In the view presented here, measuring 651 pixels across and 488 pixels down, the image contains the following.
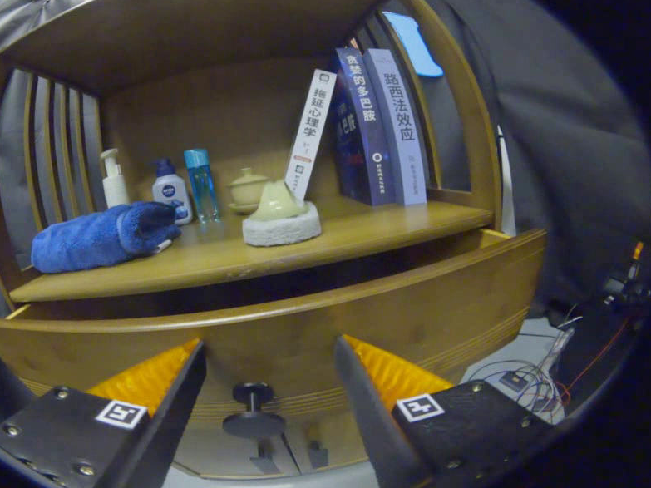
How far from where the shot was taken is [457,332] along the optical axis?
0.592 feet

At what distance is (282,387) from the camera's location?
0.493 ft

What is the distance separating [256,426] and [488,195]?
302mm

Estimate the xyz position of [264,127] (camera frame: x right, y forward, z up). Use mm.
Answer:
(-110, 484, 265)

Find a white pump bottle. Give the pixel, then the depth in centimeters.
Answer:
[113,179], 34.9 centimeters

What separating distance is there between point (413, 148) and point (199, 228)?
32.4 cm

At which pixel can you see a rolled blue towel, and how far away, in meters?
(101, 236), 0.200 meters

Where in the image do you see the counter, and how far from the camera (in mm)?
(363,242), 215 mm

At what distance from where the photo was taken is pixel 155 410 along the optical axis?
0.064 meters

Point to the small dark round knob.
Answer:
(253, 415)

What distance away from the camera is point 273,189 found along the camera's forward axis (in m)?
0.247

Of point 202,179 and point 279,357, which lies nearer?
point 279,357

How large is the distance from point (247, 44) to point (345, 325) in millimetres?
535

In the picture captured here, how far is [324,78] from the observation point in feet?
1.078

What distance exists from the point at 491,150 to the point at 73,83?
0.653 m

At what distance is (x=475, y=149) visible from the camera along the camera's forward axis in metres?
0.243

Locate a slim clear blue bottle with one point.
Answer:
(200, 183)

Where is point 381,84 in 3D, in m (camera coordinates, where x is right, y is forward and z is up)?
(0.083, 0.286, 0.229)

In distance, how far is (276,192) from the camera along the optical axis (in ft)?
0.802

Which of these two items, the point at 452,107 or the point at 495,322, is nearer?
the point at 495,322

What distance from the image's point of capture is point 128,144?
40.9 centimetres

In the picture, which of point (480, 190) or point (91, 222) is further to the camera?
point (480, 190)
